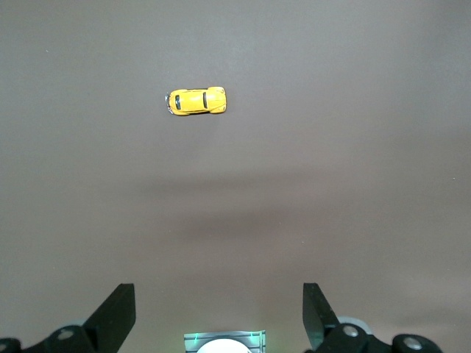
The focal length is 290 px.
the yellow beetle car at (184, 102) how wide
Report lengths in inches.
About 1.7 in.

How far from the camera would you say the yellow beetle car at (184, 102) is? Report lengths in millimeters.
About 516 mm.

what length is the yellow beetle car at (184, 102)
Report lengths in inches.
About 4.3 in.

